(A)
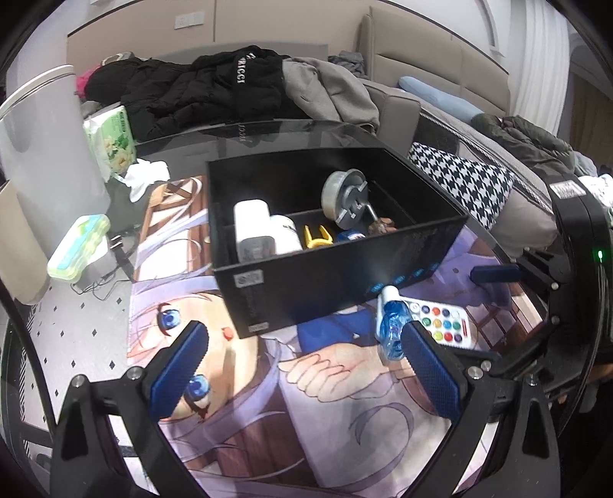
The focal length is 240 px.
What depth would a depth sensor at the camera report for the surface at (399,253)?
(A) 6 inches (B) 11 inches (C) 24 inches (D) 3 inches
A
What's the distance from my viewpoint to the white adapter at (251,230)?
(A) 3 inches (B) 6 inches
B
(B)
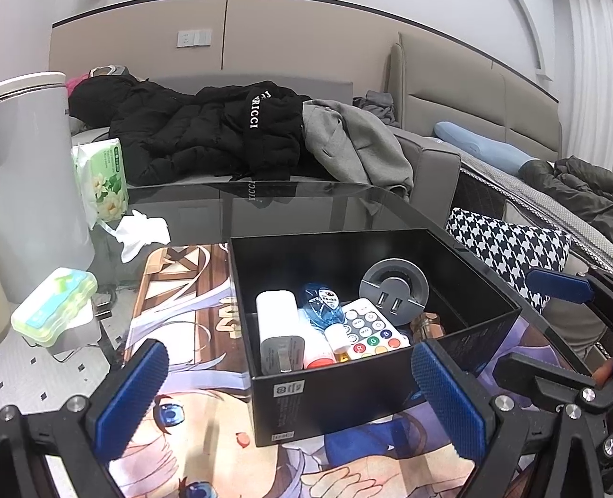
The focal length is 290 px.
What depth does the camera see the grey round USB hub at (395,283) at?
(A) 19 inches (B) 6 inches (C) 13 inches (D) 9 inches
D
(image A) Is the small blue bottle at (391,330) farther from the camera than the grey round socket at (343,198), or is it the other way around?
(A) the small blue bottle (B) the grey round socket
B
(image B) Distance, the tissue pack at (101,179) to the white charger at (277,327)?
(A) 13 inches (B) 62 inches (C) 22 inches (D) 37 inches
A
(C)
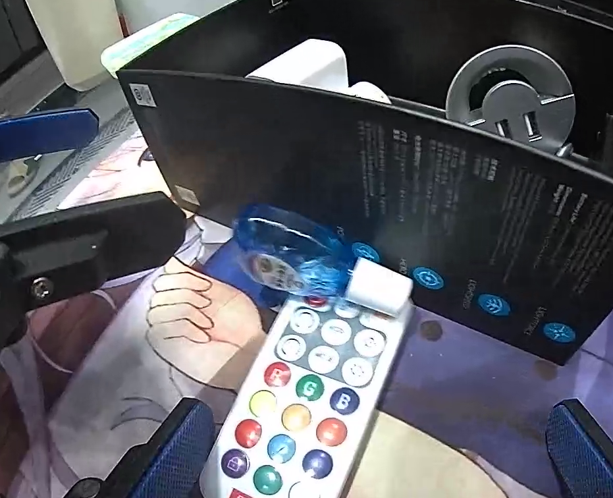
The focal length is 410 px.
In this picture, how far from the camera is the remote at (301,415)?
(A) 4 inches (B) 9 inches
A
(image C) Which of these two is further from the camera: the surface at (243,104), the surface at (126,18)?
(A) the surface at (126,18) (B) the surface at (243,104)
A
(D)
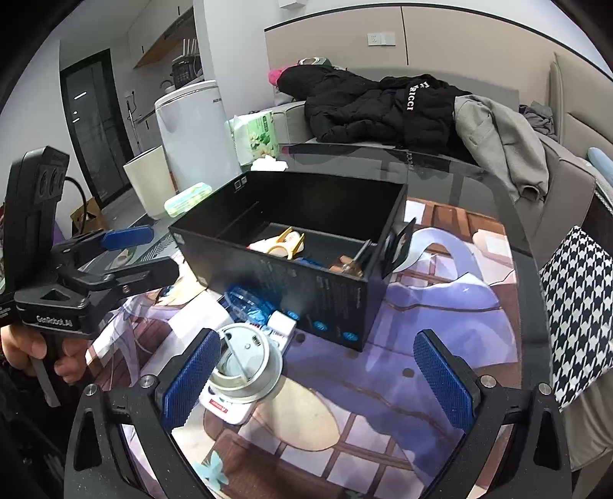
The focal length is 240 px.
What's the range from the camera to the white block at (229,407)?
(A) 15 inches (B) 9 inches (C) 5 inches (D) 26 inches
C
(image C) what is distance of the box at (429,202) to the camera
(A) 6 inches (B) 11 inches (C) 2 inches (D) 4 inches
D
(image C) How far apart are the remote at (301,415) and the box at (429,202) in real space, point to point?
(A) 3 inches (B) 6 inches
A
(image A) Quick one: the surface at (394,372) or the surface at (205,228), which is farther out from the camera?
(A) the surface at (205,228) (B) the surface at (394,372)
A
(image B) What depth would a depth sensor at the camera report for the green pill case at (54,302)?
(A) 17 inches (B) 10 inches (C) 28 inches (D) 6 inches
D
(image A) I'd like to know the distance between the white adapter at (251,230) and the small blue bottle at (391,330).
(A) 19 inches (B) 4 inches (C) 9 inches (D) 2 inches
B
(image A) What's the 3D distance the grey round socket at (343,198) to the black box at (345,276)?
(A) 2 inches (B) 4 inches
B
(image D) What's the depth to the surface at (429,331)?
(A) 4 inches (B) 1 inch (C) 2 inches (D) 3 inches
A
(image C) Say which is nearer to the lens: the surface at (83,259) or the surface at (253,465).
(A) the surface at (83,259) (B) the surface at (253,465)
A
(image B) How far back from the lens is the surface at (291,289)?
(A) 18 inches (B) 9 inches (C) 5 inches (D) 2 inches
B
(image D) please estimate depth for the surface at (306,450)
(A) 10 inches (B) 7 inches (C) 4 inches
C
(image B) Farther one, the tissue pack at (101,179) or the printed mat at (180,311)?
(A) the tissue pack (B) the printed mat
A
